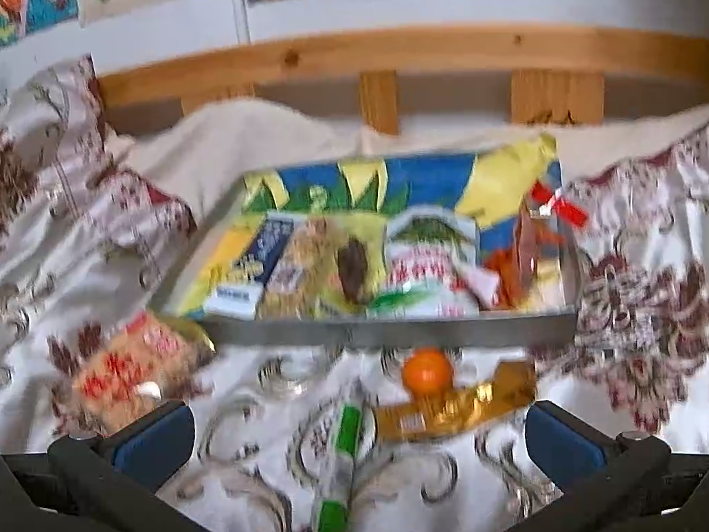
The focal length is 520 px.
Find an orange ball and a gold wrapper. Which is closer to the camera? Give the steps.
Orange ball: at (425, 371), depth ≈ 32.4 cm
Gold wrapper: at (457, 405), depth ≈ 29.3 cm
Compare the depths: 29.3 < 32.4
Answer: gold wrapper
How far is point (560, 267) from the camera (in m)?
0.391
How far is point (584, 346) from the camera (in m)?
0.319
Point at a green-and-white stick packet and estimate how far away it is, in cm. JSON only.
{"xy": [339, 471], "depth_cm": 26.8}
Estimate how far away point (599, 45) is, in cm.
51.8
